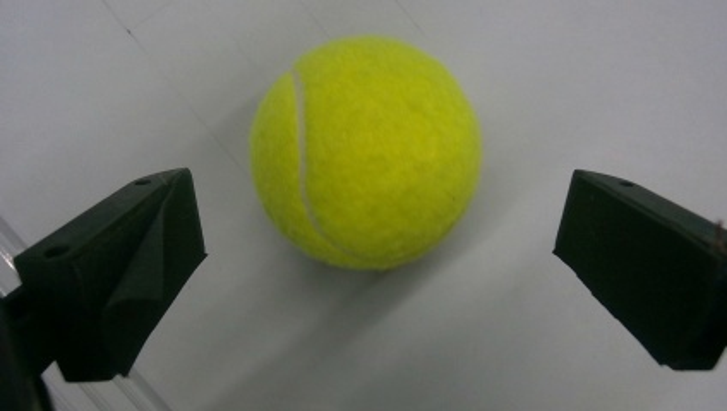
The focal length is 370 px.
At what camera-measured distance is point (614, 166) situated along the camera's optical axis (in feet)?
0.490

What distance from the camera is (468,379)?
0.478 ft

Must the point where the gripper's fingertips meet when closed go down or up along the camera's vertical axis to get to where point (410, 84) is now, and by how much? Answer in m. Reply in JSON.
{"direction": "up", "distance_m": 0.026}

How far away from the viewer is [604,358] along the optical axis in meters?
0.148

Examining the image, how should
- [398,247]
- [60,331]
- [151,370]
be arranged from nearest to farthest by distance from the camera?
[60,331] → [398,247] → [151,370]

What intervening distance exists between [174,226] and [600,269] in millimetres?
91

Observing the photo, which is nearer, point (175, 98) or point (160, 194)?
point (160, 194)

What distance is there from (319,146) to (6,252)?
0.454ft

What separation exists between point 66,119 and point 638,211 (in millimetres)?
186

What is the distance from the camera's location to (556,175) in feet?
0.487

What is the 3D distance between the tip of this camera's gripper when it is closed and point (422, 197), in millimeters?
17

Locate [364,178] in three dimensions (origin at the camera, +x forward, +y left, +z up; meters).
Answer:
(0.091, 0.000, 0.007)

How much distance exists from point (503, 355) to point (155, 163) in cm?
15.6

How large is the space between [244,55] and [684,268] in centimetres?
14.8

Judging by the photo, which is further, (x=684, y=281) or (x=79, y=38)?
(x=79, y=38)

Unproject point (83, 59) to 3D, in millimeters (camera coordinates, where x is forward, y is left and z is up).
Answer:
(144, 109, 57)

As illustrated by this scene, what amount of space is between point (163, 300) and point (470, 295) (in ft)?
0.363

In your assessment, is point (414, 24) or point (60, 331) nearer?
point (60, 331)

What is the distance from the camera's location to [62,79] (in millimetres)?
143

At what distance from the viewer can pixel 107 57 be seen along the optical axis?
14.4 cm

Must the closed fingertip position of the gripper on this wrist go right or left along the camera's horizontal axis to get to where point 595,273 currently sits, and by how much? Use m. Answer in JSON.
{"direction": "right", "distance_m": 0.046}

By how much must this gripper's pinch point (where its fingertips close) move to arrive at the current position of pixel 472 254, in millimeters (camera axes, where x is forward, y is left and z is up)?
(39, -38, -24)

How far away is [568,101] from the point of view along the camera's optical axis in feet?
0.489

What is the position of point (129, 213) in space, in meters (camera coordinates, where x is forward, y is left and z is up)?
(0.066, 0.042, -0.001)

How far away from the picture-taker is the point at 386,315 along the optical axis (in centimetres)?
14.5

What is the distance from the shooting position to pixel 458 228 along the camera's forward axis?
0.481ft

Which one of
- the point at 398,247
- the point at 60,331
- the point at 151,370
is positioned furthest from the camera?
the point at 151,370
